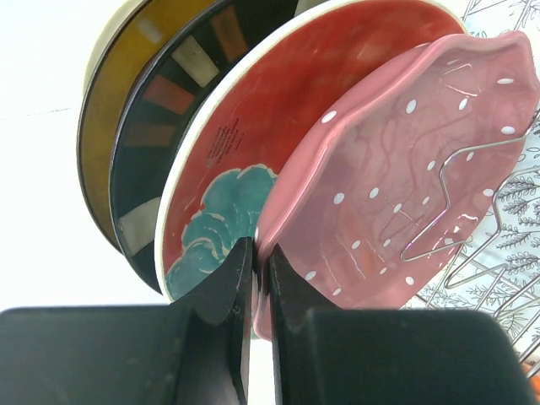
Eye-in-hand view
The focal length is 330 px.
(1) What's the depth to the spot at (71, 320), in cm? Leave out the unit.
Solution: 3.3
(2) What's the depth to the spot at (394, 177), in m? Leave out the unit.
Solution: 0.180
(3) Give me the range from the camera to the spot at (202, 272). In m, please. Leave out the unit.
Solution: 0.176
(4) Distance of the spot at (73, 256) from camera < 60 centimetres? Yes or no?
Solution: yes
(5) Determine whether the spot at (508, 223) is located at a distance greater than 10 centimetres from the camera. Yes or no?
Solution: yes
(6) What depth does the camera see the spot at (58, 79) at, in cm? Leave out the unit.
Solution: 37.8
